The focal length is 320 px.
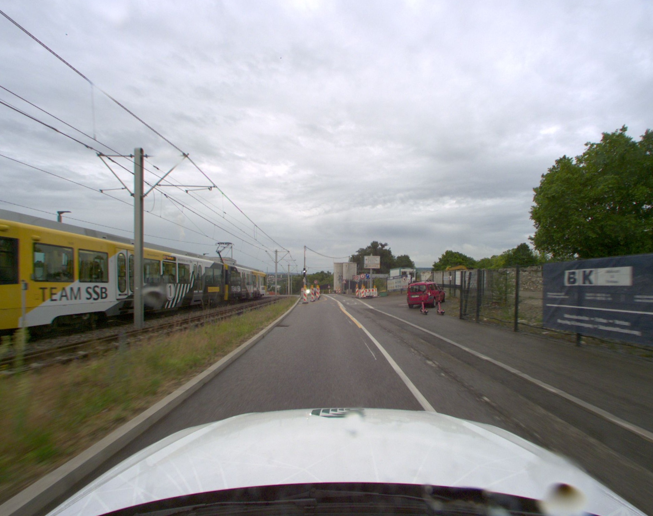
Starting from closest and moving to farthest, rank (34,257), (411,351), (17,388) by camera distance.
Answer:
(17,388), (411,351), (34,257)

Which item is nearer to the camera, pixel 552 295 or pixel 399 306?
pixel 552 295

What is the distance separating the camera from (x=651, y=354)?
20.9ft

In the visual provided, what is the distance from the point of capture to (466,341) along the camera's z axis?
332 inches

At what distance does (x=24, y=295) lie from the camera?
948 centimetres

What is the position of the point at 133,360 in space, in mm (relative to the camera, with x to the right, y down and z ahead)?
(-3140, 1657, 5258)

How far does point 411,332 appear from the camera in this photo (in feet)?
34.7

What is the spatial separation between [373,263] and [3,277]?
33473 mm

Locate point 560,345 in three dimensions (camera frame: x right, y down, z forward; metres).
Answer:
(5.77, 2.13, 7.71)

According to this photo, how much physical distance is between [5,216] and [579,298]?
49.9 ft

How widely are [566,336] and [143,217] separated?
53.0ft

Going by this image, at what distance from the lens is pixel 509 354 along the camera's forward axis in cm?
671

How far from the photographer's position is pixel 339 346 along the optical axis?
27.4ft

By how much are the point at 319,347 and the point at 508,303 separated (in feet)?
47.3

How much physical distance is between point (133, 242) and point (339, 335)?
1105 centimetres

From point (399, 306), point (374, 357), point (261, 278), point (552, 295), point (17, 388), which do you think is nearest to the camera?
point (17, 388)

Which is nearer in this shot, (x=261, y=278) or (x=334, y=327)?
(x=334, y=327)

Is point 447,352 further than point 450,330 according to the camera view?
No

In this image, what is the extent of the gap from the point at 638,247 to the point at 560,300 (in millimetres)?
57076

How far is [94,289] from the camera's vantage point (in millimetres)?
12197

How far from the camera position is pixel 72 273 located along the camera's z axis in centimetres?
1126

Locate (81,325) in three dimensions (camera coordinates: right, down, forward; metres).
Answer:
(-9.10, 2.52, 12.16)

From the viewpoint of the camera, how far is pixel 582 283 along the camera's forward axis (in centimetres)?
754
